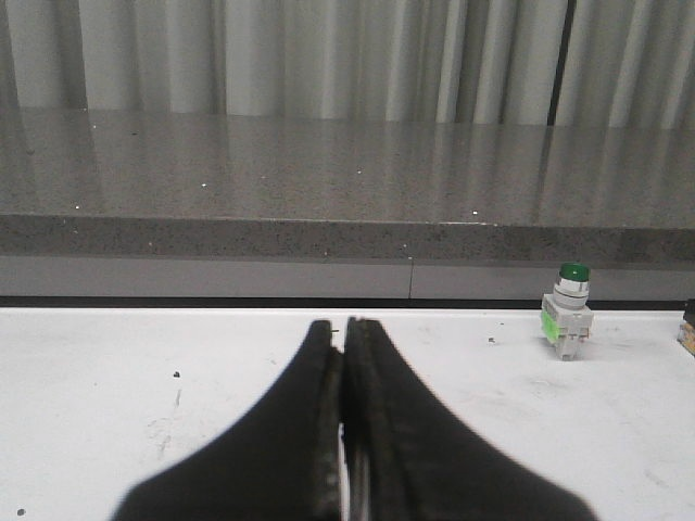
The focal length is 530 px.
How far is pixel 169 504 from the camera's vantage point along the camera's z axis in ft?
0.183

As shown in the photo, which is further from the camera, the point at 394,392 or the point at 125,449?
the point at 125,449

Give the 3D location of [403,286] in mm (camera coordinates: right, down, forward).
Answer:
(57, 51, 551)

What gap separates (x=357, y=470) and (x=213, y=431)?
31.7 centimetres

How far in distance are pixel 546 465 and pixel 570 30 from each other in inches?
38.05

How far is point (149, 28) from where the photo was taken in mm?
1055

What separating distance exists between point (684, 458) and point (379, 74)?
0.895 meters

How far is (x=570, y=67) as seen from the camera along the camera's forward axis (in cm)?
109.7

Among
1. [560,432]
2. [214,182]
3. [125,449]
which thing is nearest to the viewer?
[125,449]

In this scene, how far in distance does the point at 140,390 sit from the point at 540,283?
0.392 metres

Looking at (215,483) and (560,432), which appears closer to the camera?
(215,483)

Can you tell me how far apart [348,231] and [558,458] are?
0.257 metres

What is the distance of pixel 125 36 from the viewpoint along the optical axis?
1050 millimetres

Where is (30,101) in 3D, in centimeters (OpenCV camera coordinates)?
(-63.0, -26.8, 106.5)

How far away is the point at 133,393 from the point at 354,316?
21.2 cm

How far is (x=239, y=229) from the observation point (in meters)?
0.505

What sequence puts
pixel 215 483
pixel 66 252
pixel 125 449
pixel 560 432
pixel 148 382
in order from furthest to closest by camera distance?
pixel 66 252 → pixel 148 382 → pixel 560 432 → pixel 125 449 → pixel 215 483

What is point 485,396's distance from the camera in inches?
16.57

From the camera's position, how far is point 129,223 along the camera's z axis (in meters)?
0.497

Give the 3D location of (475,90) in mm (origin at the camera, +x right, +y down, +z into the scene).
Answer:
(266, -306, 1122)

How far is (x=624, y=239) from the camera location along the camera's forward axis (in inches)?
20.73

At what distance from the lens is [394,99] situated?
1.096m

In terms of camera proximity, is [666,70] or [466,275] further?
[666,70]
